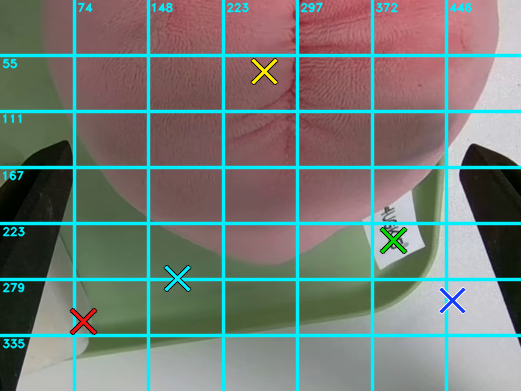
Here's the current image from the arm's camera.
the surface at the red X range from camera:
21 centimeters
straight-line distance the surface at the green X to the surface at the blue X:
5 centimeters
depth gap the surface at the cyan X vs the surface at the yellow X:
12 centimeters
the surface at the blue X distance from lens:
26 centimeters
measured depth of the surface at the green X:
24 centimeters
